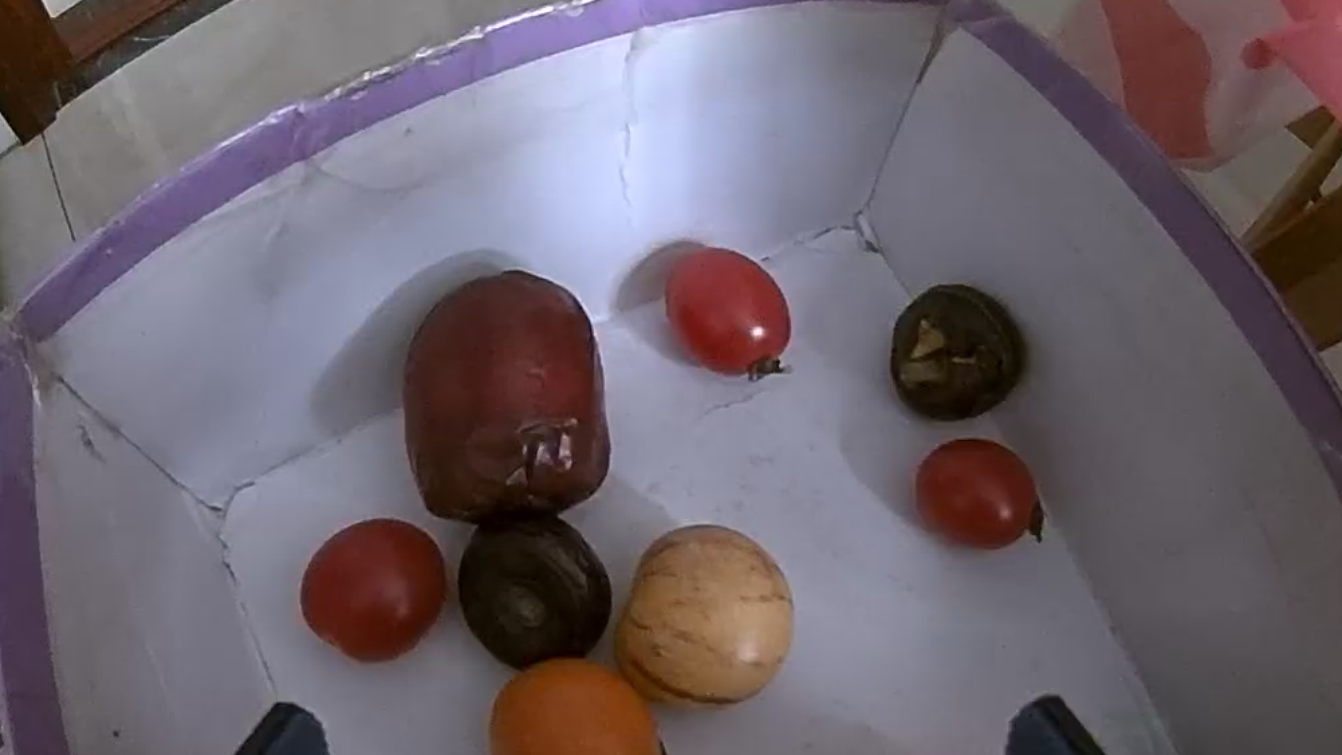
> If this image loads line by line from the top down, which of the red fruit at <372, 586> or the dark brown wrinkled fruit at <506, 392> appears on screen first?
The dark brown wrinkled fruit.
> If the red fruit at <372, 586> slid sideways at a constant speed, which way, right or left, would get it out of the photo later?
Right.
